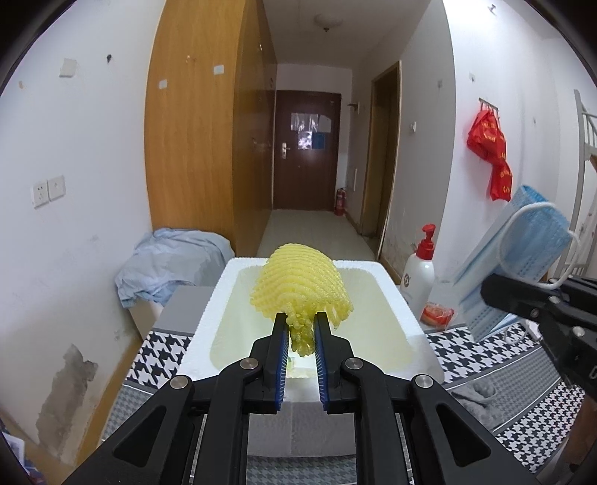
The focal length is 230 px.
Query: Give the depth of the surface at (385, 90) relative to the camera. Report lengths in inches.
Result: Roughly 78.4 in.
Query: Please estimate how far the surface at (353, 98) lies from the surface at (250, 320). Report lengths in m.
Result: Roughly 3.779 m.
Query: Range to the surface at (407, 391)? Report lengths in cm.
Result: Roughly 6.4 cm.
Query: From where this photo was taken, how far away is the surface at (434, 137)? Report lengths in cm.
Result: Roughly 118.7 cm.
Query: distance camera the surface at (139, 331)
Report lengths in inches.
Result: Roughly 43.6 in.
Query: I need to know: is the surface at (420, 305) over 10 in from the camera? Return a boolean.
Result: True
